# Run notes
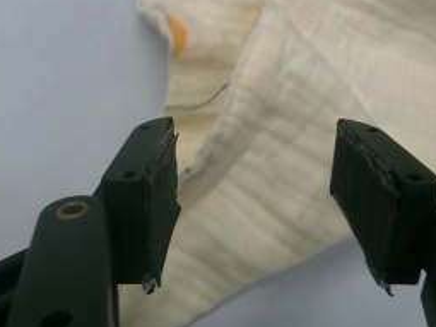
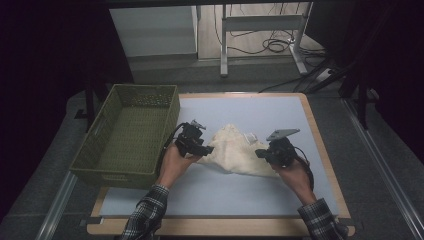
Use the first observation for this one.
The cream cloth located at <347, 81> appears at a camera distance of 183 millimetres.
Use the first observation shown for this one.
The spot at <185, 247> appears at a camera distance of 159 millimetres.
